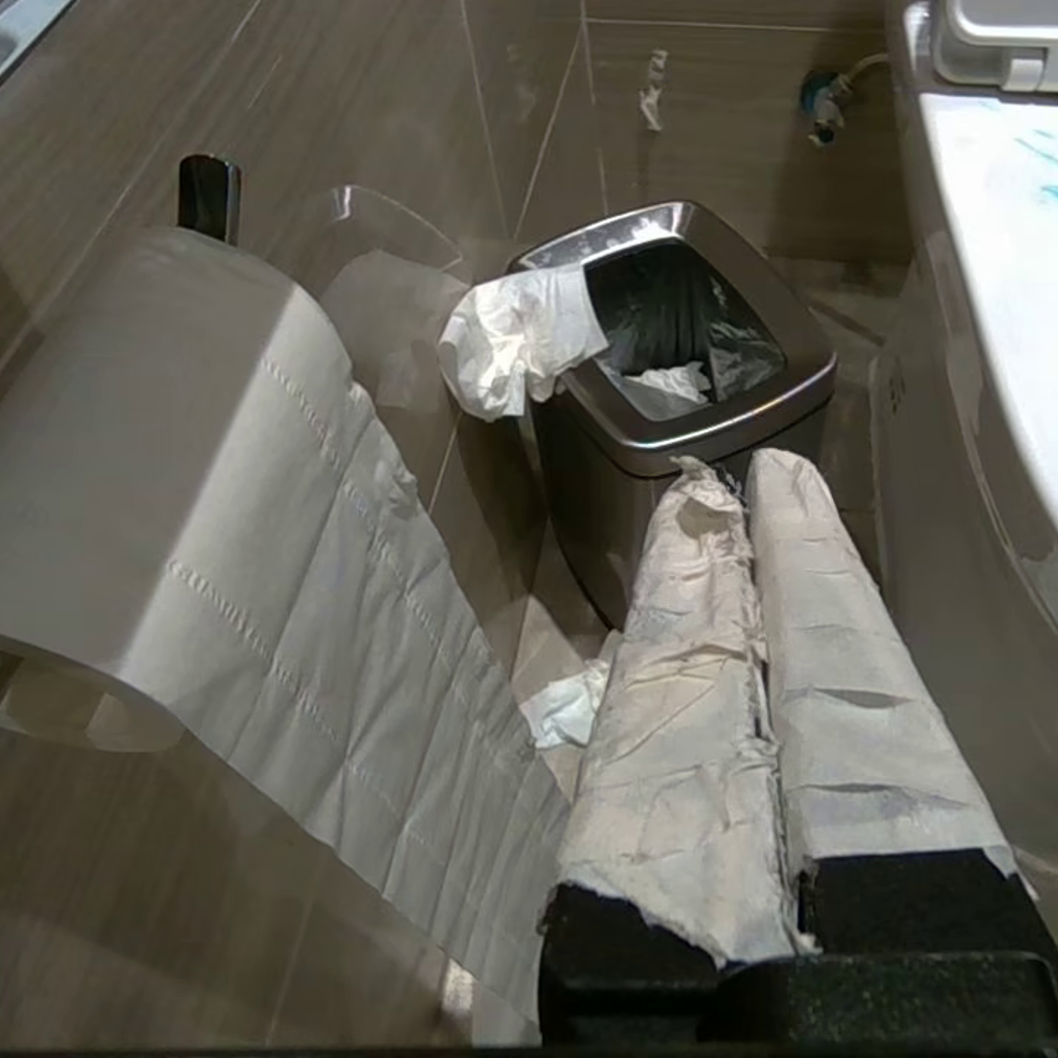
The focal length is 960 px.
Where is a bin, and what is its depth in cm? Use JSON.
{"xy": [648, 443], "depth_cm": 59.8}
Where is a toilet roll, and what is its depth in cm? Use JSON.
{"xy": [106, 485], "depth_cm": 18.1}
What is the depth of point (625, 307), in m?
0.75
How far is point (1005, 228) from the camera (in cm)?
51.9
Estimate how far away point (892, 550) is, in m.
0.88
